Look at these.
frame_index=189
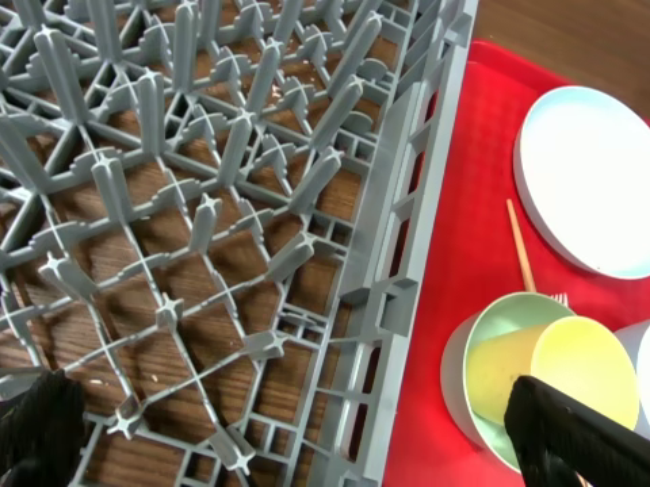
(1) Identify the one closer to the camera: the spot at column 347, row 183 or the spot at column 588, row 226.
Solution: The spot at column 347, row 183
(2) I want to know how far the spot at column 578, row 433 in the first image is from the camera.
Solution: About 74 mm
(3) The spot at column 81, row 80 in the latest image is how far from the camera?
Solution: About 289 mm
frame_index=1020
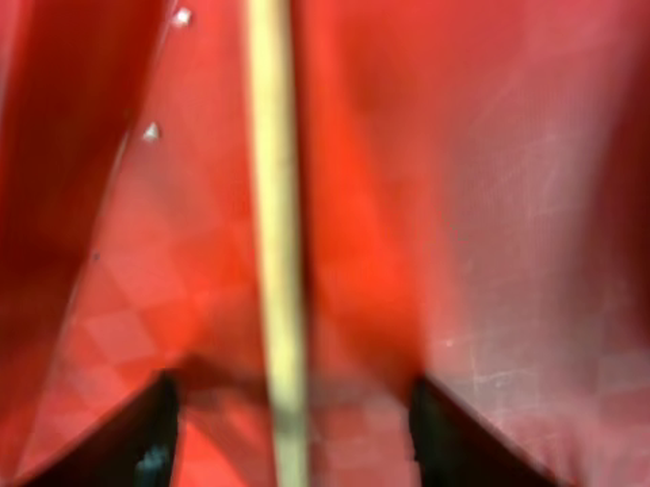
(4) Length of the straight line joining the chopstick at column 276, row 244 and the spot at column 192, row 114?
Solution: About 25 mm
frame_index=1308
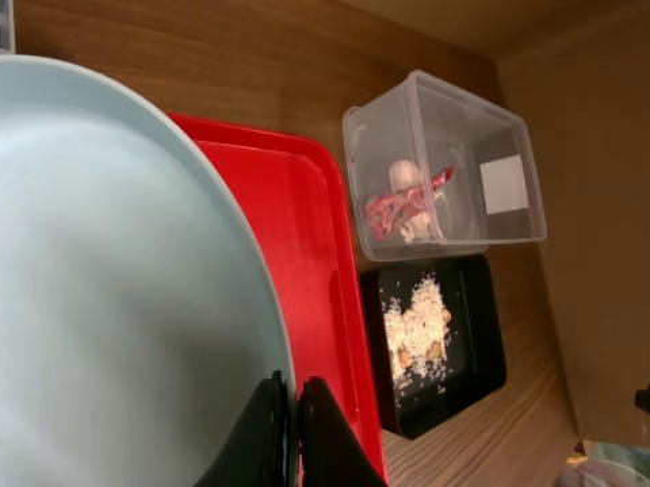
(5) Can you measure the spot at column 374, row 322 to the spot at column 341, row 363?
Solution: About 53 mm
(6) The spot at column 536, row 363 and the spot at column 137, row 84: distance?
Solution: About 795 mm
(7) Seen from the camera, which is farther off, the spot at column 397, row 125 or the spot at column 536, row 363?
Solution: The spot at column 536, row 363
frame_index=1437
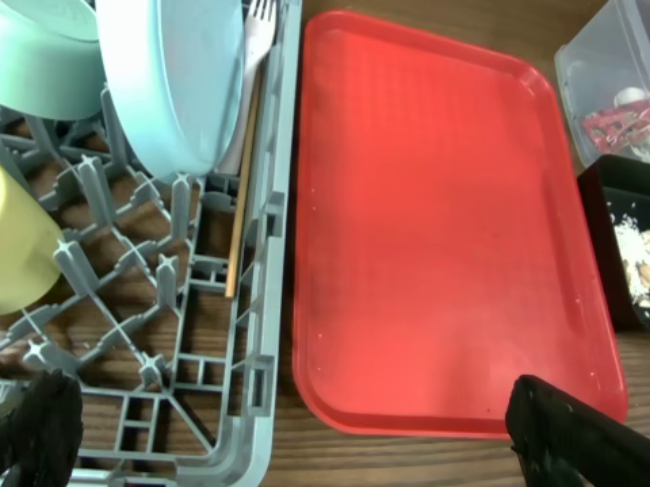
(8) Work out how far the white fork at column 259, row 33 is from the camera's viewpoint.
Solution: About 348 mm
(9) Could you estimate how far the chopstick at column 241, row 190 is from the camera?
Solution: About 335 mm
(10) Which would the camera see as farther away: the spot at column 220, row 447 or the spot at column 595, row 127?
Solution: The spot at column 595, row 127
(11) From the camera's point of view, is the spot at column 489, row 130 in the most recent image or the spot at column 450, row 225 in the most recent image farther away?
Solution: The spot at column 489, row 130 in the most recent image
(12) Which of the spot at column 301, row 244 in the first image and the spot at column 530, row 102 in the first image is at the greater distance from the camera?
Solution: The spot at column 530, row 102 in the first image
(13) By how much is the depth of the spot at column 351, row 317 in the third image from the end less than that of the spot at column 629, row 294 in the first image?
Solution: 323 mm
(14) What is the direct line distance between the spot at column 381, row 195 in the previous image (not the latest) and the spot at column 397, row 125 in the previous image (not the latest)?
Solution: About 75 mm
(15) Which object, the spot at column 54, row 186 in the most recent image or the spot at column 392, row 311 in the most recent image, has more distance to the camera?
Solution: The spot at column 392, row 311 in the most recent image
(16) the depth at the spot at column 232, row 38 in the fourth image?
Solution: About 313 mm
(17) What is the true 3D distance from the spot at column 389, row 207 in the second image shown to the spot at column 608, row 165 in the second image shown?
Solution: About 37 mm
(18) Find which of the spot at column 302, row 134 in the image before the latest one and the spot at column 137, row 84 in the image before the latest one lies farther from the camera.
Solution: The spot at column 302, row 134 in the image before the latest one
